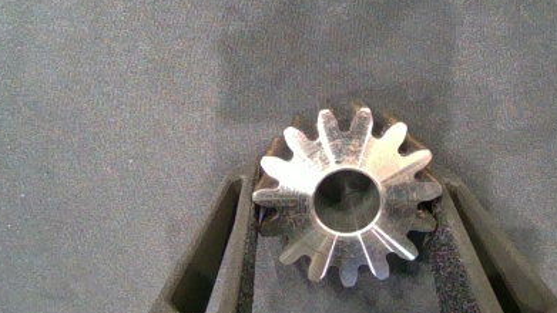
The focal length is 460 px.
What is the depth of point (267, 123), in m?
0.127
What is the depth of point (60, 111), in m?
0.130
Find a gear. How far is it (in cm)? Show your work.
Location: (352, 187)
Edges: (318, 121), (386, 276)
Apparent size = sqrt((386 - 318)**2 + (276 - 121)**2) = 169 px
Physical size ~ 4.1 cm
Depth = focal length * physical size / apparent size = 460 * 4.1 / 169 = 11.2 cm
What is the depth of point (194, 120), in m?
0.129
